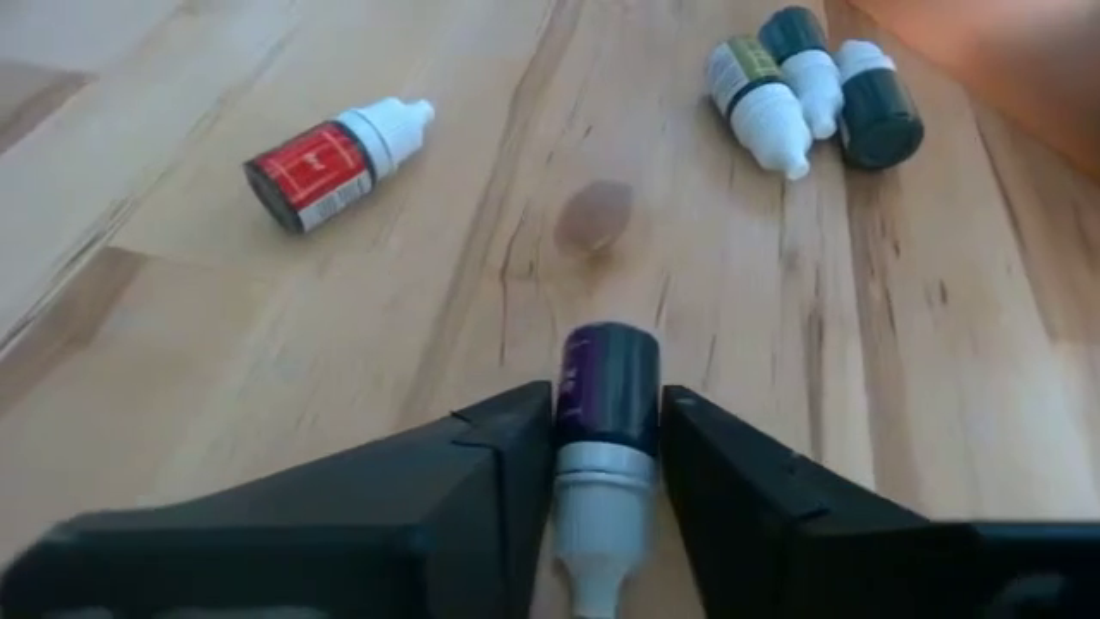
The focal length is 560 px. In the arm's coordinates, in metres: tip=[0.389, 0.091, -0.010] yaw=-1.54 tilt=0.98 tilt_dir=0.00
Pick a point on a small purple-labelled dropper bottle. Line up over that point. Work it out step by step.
Small purple-labelled dropper bottle: at (605, 413)
Spot straight below the gripper: (615, 406)
Gap right in the image ~ -0.003 m
Gap up in the image ~ -0.008 m
Image right, in the arm's axes = (cos(yaw), sin(yaw)) = (cos(-1.54), sin(-1.54)) = (0.031, -1.000)
Image up, in the arm's axes = (-sin(yaw), cos(yaw)) = (1.000, 0.031)
Move = gap right * image right + gap up * image up = -0.003 * (0.031, -1.000) + (-0.008) * (1.000, 0.031) = (-0.008, 0.003) m
Goal = tip + move = (0.389, 0.091) + (-0.008, 0.003) = (0.381, 0.094) m
Distance to move = sqrt((-0.008)**2 + 0.003**2) = 0.009 m
Lined up already (within 0.02 m)? 0.009 < 0.02, so yes
